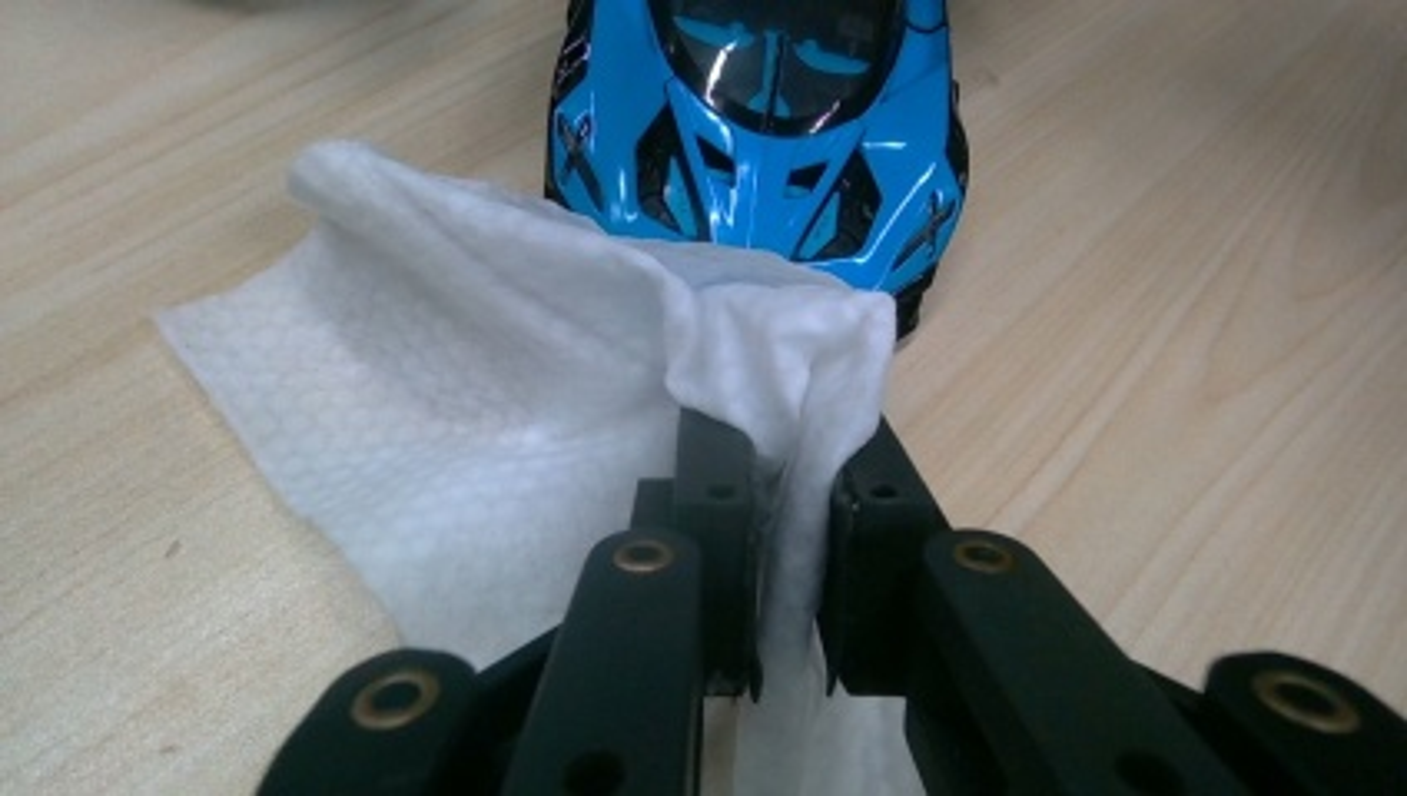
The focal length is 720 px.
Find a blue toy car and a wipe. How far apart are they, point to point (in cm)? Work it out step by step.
Blue toy car: pixel (754, 124), depth ≈ 11.2 cm
Wipe: pixel (452, 369), depth ≈ 9.4 cm
Gap across the image ≈ 5.6 cm
Depth gap = 11.2 - 9.4 = 1.8 cm
Distance = √(gap across the image² + depth gap²) = √(5.6² + 1.8²) = 5.9 cm
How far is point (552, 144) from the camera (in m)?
0.11
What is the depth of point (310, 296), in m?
0.10
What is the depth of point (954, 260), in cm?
14.0
